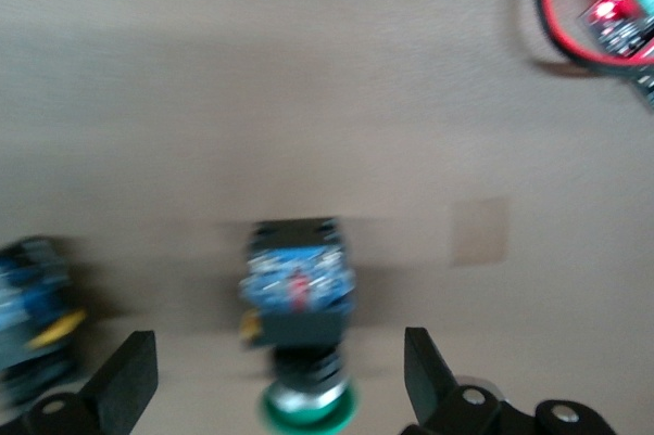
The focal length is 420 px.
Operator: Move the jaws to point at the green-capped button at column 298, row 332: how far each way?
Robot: right 0.006 metres / up 0.008 metres
